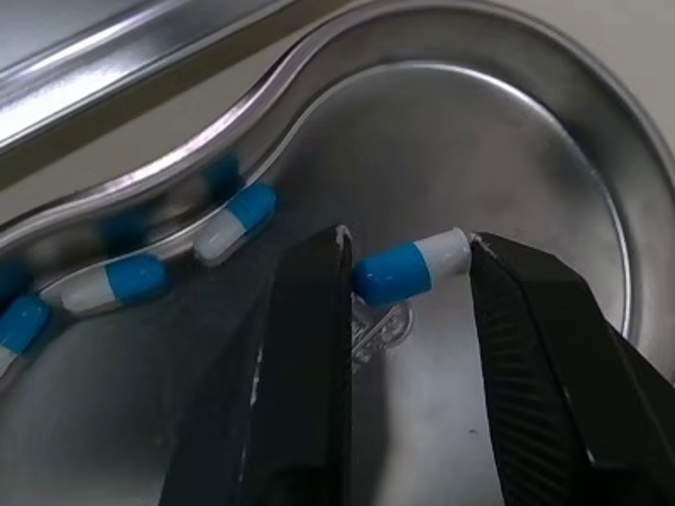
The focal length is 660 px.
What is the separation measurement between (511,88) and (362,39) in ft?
0.137

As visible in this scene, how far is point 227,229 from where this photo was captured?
0.142 m

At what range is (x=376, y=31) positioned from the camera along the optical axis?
0.144m

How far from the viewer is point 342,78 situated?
15.5 cm

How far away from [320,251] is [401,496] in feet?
0.247

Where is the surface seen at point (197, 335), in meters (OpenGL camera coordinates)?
(-0.029, -0.017, -0.141)

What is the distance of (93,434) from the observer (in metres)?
0.133

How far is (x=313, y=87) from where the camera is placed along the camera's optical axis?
14.7 cm

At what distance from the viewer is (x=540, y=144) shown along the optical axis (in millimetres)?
160

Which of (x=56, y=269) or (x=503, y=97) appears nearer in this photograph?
(x=56, y=269)

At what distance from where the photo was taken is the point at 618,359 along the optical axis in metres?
0.067

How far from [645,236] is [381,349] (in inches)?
2.63

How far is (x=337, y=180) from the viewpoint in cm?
15.3

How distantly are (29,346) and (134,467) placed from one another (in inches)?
1.25

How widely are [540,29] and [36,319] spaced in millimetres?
125

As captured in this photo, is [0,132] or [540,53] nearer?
[0,132]

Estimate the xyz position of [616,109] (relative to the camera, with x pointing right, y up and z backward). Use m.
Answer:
(0.064, 0.033, -0.146)

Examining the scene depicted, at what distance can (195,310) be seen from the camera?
14.2 cm

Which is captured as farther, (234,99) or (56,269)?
(234,99)

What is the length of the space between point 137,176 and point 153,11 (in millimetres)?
59

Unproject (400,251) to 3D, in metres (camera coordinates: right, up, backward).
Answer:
(0.011, 0.000, -0.112)
